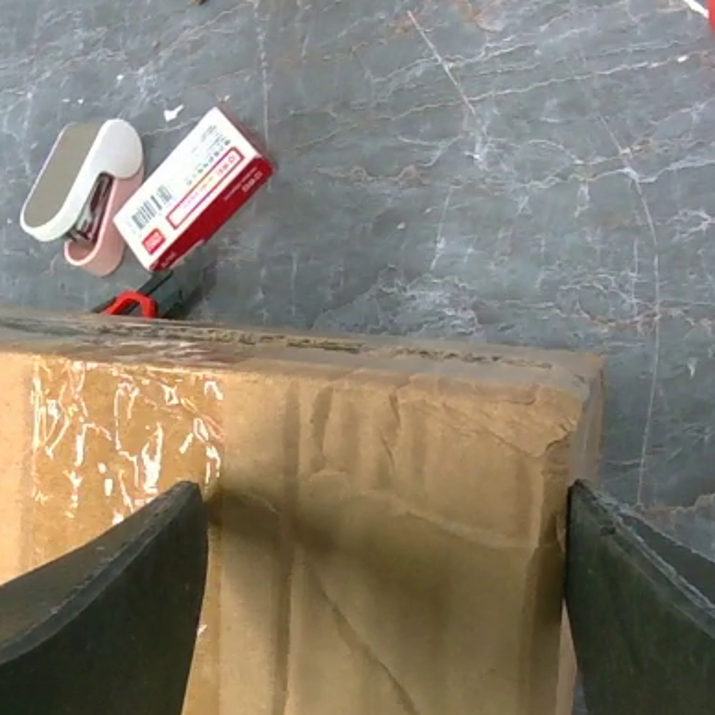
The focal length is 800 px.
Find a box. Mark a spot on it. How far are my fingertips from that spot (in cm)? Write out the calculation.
Where the fingertips would meet: at (381, 496), depth ≈ 15.0 cm
Box: at (212, 172), depth ≈ 33.4 cm
Forward = object depth - fingertip depth = 33.4 - 15.0 = 18.4 cm
Right of the fingertips ≈ -7.3 cm
Down from the fingertips ≈ -11.5 cm
Straight-line distance = sqrt(forward^2 + right^2 + down^2) = sqrt(18.4^2 + (-7.3)^2 + (-11.5)^2) = 22.9 cm
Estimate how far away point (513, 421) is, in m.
0.134
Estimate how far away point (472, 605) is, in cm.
13.9
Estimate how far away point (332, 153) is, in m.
0.330
